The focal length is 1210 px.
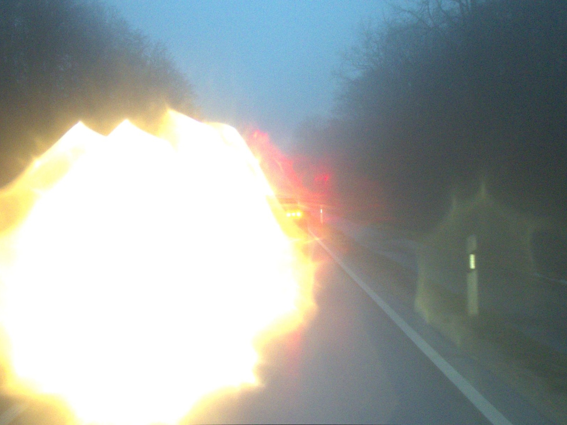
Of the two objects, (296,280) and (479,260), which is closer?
(479,260)

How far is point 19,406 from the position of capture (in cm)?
828

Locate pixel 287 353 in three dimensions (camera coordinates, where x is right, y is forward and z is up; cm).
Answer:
(8, 2496, -289)

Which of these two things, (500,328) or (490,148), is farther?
(490,148)

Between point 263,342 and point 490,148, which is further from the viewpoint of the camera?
point 490,148

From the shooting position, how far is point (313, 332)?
82.0ft

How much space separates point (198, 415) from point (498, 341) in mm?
5434

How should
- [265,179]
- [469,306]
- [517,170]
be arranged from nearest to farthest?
[469,306]
[265,179]
[517,170]

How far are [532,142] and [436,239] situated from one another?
3088 cm

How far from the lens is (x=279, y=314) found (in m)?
25.0

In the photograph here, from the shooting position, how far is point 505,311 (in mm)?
15193

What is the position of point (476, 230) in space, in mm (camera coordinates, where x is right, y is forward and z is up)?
(2442, 15341, -229)

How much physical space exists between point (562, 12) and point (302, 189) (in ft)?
45.5

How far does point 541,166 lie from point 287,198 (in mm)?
23295

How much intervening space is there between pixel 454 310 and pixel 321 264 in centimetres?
982

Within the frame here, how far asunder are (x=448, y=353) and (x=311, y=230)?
1369 cm

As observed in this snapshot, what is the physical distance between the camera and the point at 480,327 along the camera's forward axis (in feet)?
49.1

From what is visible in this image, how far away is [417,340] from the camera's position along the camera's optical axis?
13.0 m

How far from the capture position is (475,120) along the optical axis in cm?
5509

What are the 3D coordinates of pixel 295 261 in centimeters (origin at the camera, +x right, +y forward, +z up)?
(25, 2506, -101)

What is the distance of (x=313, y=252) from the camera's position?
2511 cm

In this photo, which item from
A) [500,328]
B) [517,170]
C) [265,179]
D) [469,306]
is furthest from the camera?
[517,170]

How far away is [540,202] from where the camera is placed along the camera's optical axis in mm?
46729
